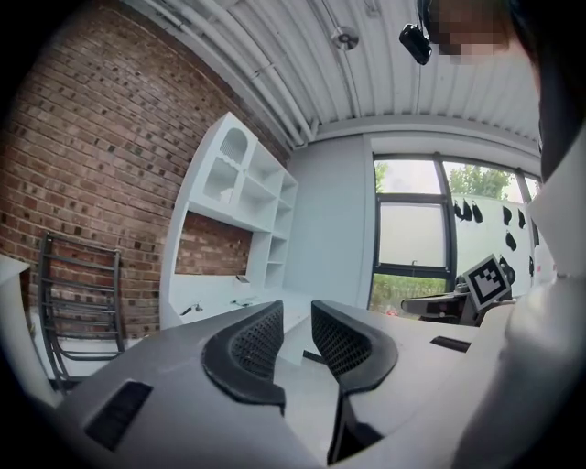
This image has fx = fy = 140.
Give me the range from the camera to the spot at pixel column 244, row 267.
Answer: About 53 inches from the camera.
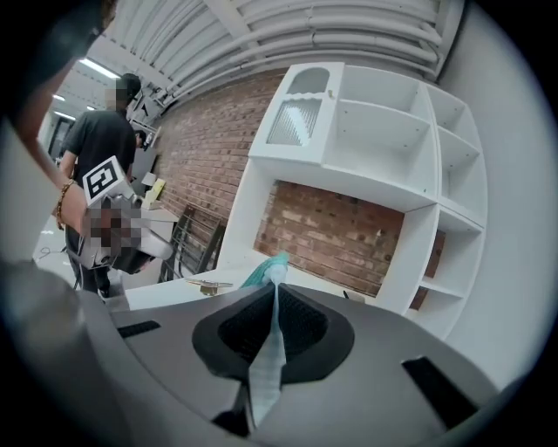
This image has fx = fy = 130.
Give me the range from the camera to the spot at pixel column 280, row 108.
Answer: About 19 inches from the camera.
